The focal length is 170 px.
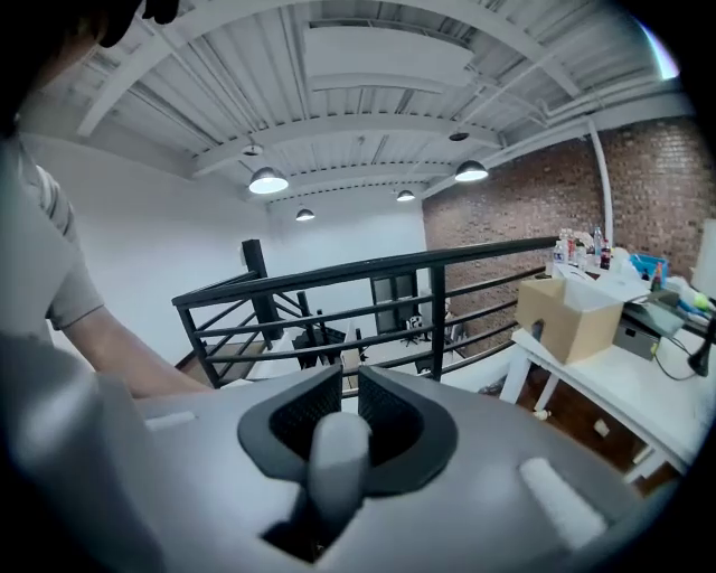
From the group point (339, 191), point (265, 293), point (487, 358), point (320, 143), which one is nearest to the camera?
point (265, 293)

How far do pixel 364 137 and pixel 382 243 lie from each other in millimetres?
3908

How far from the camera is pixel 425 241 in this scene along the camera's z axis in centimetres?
638.0

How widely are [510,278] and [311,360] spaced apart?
390.2 centimetres

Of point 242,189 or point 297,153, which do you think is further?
point 242,189

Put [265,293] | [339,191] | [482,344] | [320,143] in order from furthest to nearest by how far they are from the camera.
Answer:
[339,191]
[482,344]
[320,143]
[265,293]

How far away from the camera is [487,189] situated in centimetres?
301.4

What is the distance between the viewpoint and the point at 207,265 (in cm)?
230.9

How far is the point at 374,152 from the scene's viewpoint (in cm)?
323.3

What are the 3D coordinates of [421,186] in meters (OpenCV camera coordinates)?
(2.581, -3.613, 5.756)

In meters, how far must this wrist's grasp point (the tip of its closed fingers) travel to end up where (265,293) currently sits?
0.750

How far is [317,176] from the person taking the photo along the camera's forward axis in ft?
12.382

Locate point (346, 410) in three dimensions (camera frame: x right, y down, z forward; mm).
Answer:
(-50, 822, 911)

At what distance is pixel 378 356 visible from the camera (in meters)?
5.683

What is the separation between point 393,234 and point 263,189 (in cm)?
500.6

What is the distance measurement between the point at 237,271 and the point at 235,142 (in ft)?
8.052

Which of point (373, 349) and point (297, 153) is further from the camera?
point (373, 349)

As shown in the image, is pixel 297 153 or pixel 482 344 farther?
pixel 482 344

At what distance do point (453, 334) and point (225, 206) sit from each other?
688.8 cm

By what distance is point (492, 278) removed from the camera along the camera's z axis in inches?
134.36

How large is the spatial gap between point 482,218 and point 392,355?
5.074m

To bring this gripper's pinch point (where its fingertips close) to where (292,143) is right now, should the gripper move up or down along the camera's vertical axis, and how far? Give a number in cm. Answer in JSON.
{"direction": "up", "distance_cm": 204.2}

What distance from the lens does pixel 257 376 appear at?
4.237ft

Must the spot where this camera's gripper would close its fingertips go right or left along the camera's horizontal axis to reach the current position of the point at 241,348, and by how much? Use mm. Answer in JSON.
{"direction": "left", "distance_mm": 952}

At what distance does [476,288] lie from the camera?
830 mm

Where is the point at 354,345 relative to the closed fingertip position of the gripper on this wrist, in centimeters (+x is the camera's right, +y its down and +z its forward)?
(0.7, 28.3, 73.1)

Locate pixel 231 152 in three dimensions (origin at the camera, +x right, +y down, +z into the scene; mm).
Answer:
(-1839, -1907, 1818)
